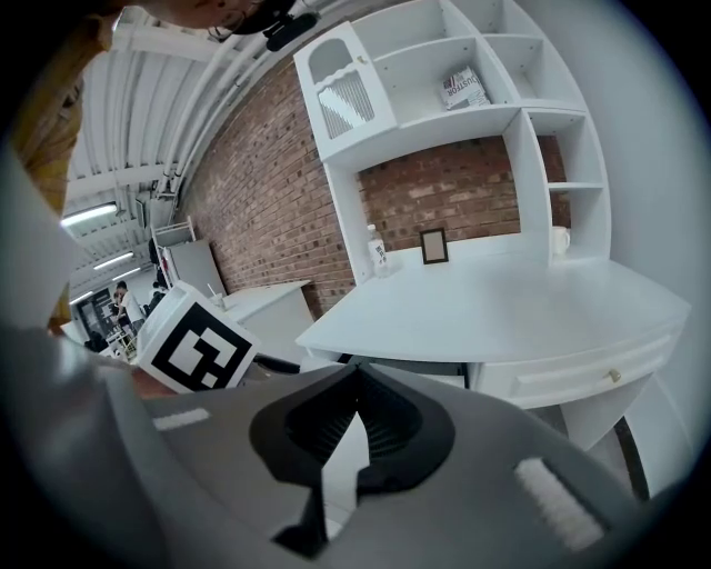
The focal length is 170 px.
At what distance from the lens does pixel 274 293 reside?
1.020 m

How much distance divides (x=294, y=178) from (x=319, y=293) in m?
0.812

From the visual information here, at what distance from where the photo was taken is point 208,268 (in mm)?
1663

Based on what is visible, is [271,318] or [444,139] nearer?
[444,139]

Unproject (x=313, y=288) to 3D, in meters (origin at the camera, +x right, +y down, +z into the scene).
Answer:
(-0.326, 0.059, 1.208)

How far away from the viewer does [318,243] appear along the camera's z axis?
105.5 cm

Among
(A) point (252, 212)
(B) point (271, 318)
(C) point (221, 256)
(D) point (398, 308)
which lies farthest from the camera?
(C) point (221, 256)

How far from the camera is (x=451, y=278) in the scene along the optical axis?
1.644ft

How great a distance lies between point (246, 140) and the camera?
98.6 centimetres

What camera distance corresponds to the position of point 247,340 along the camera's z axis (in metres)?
0.105

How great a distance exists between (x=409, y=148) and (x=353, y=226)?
40.0cm

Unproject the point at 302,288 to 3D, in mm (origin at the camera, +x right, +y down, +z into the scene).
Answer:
(-430, 62, 1260)

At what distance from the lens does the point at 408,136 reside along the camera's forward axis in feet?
1.495

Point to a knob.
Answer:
(612, 373)

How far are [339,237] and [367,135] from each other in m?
0.595

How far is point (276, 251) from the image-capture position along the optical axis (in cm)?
124.6

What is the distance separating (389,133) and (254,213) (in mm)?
1233

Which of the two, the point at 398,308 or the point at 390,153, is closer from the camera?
the point at 398,308
